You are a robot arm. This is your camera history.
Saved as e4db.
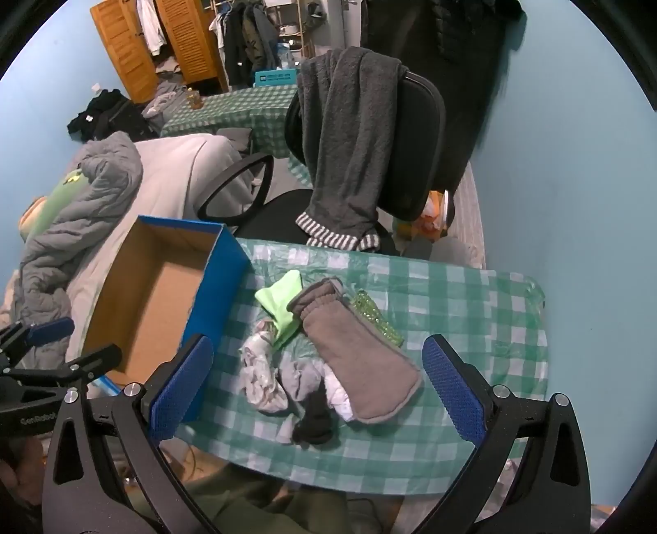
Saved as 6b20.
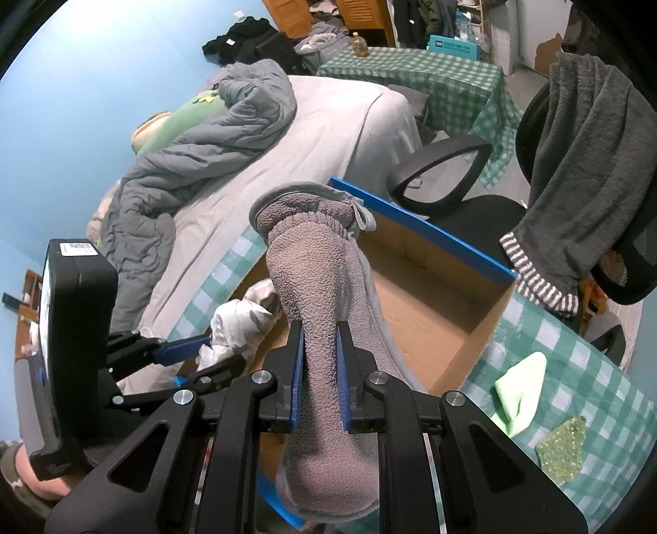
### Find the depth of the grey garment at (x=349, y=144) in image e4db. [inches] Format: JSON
{"estimate_in": 22.3}

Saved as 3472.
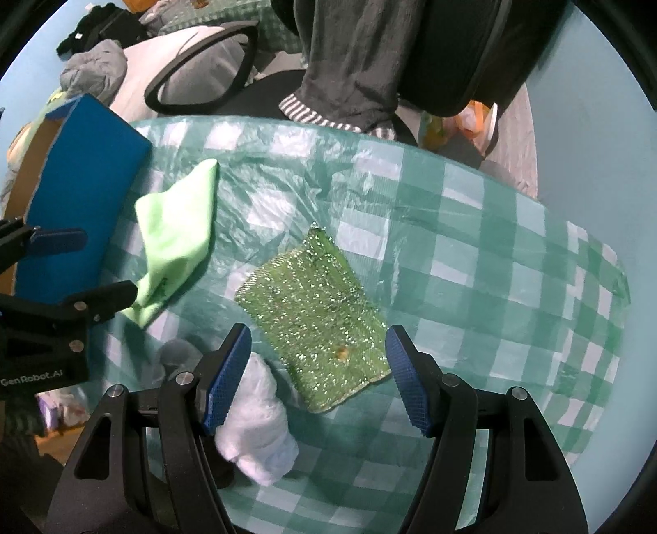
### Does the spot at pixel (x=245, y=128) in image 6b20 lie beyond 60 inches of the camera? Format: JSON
{"estimate": false}

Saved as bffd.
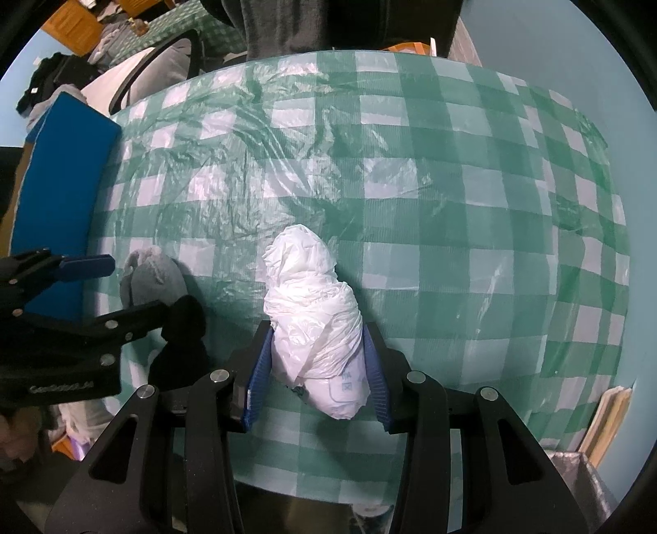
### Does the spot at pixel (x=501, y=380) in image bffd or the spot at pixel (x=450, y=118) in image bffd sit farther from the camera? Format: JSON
{"estimate": "spot at pixel (x=450, y=118) in image bffd"}

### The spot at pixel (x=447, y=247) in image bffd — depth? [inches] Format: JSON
{"estimate_in": 5.6}

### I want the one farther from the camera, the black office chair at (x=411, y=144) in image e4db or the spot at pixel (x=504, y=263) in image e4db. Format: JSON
{"estimate": "spot at pixel (x=504, y=263) in image e4db"}

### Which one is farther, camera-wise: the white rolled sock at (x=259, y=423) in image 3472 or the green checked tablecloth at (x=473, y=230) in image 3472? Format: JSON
{"estimate": "green checked tablecloth"}

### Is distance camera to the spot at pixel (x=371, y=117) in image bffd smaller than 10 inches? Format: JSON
{"estimate": true}

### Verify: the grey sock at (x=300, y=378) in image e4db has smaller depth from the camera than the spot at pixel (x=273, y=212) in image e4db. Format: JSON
{"estimate": true}

